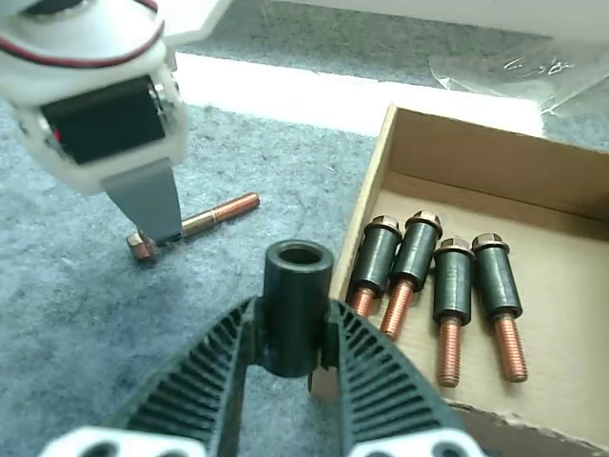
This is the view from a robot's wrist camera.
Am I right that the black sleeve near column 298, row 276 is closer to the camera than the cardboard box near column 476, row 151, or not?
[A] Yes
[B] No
[A]

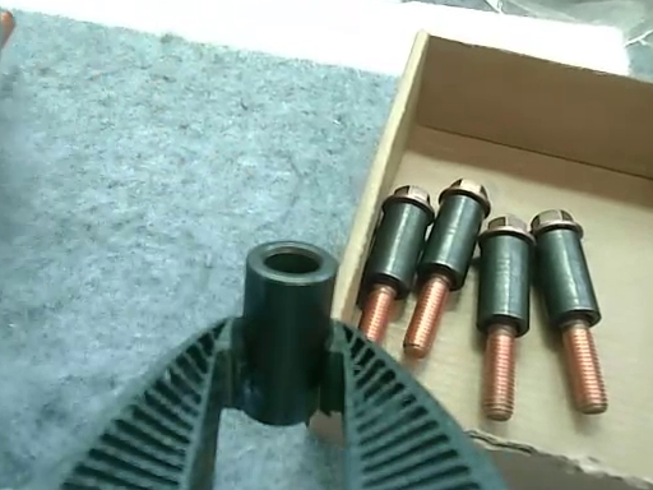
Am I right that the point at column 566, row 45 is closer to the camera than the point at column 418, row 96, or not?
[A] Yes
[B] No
[B]

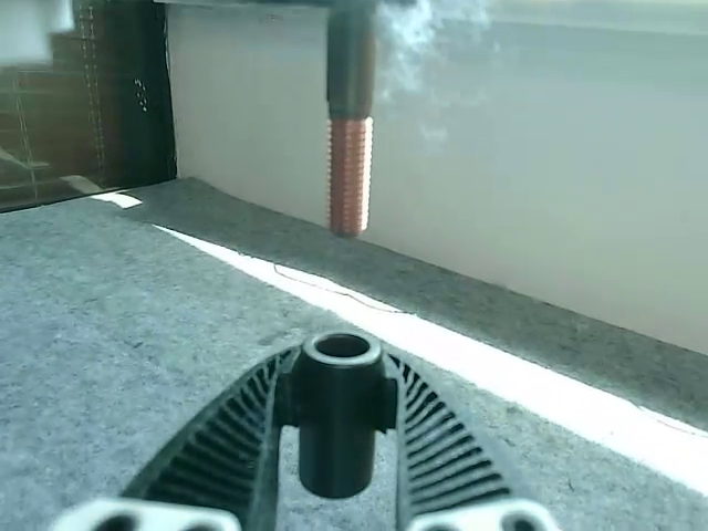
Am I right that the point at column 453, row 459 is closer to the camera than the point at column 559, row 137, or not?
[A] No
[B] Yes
[B]

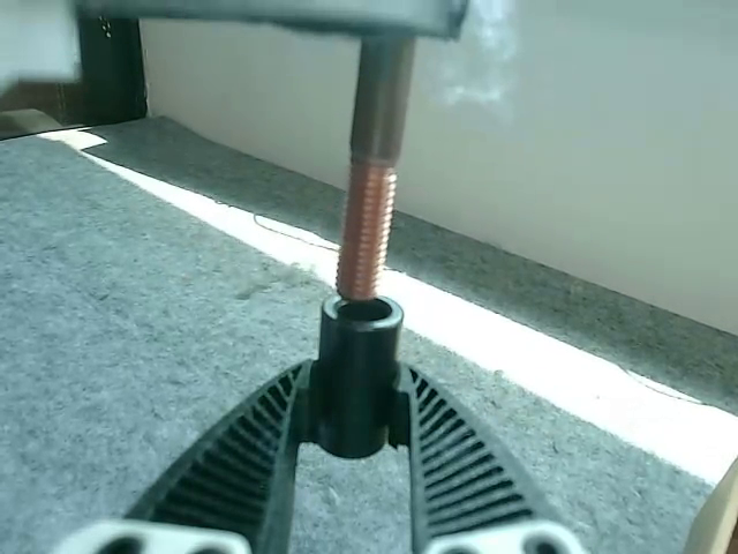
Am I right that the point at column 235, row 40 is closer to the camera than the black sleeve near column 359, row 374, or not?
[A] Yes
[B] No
[B]

